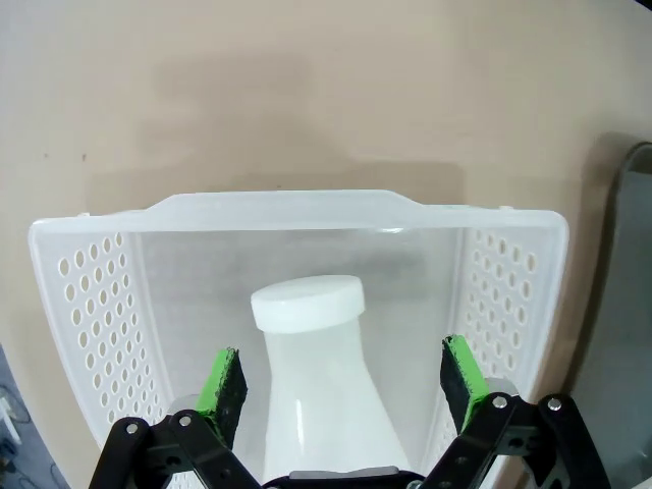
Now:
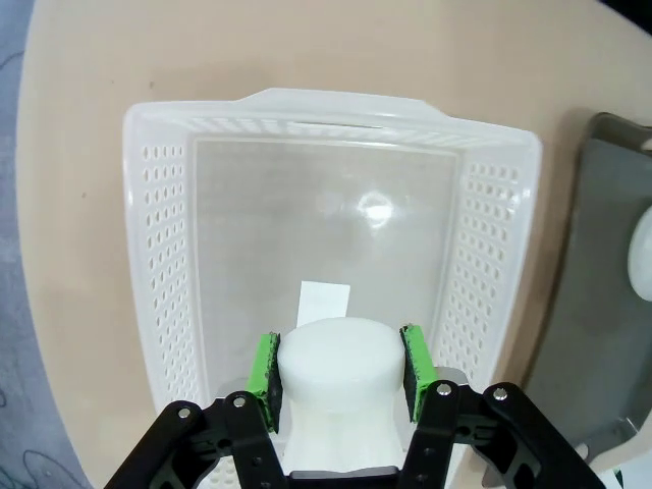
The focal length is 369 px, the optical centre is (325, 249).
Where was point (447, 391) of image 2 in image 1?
on the gripper
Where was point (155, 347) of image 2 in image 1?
hidden
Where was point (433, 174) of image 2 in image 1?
[430, 243]
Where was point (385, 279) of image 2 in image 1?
[376, 365]
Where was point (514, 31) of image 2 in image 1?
[533, 39]
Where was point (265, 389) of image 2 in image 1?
on the gripper
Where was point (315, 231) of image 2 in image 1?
hidden
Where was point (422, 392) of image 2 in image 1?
on the gripper
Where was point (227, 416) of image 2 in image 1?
on the gripper
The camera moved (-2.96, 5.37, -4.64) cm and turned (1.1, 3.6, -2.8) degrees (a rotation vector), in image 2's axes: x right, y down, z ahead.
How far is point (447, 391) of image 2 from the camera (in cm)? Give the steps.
Same point in image 1: it moves with the camera, so can't triangulate
Estimated depth ~ 10.9 cm
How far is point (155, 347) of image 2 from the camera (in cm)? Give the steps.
Same point in image 1: hidden, so can't triangulate
Estimated depth ~ 19.1 cm
